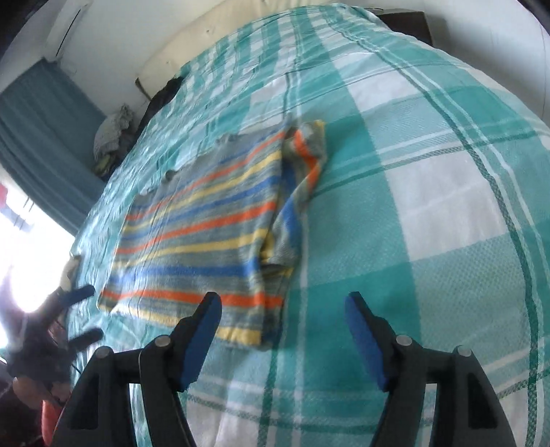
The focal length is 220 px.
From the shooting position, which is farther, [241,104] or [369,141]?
[241,104]

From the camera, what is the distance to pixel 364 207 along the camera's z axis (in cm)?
15.3

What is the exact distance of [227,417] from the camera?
111 mm

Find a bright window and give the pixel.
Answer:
[21, 250]

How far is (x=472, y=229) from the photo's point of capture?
0.323 feet

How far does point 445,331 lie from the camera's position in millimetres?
83

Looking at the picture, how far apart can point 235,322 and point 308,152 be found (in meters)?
0.164

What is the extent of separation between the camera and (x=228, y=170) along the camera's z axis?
0.891 ft

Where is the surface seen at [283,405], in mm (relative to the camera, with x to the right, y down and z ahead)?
(4, 112, 104)

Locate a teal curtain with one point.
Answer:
[35,133]

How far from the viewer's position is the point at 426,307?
0.097 m

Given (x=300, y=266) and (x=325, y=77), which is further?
(x=325, y=77)

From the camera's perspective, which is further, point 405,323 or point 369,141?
point 369,141

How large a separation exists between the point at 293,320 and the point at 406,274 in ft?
0.256

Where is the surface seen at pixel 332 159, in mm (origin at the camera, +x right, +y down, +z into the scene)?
(53, -59, 195)

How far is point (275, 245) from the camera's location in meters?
0.171

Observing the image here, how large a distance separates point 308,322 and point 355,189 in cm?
10.4

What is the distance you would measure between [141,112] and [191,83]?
1.166m

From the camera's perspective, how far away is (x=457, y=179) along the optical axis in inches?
4.61
